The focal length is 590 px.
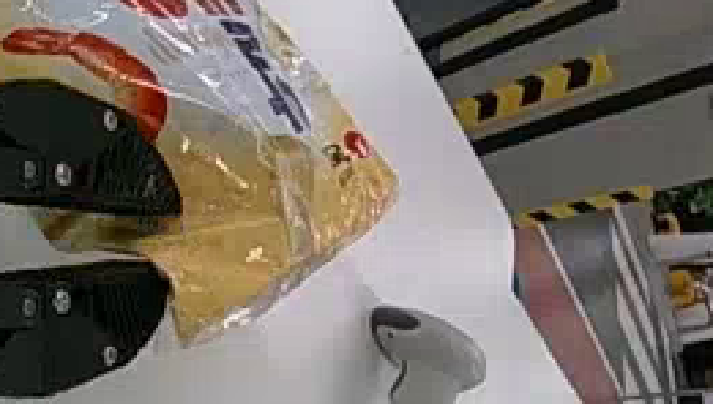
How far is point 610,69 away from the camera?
228.2 cm

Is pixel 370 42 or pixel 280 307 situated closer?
pixel 280 307

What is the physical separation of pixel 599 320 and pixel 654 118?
319.0 centimetres

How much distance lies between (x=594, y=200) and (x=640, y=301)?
556.7 centimetres

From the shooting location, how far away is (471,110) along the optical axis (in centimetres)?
252.7

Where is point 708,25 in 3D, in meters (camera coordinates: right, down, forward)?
(1.257, -0.628, 2.117)

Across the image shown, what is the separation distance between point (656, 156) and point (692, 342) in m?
8.410

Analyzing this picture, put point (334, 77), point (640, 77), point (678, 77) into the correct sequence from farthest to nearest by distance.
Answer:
point (640, 77)
point (678, 77)
point (334, 77)

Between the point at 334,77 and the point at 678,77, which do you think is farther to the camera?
the point at 678,77

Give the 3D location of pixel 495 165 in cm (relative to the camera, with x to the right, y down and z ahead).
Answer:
(63.3, -16.5, 269.6)

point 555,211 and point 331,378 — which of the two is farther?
point 555,211

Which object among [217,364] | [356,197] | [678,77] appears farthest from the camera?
[678,77]

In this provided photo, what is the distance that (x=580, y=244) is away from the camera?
515.9 centimetres

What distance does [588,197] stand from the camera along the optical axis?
8.680 feet

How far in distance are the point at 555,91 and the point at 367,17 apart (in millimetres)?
1945

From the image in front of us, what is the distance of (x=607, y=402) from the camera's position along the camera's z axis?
4.643 meters

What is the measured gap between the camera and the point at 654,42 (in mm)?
2212

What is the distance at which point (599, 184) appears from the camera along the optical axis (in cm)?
259.5

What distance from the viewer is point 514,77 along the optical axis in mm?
2521

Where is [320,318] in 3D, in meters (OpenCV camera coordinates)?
(-0.025, 0.081, 0.409)

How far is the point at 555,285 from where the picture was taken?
4092mm

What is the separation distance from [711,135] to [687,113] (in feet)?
0.468

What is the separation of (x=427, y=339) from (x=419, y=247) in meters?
0.164
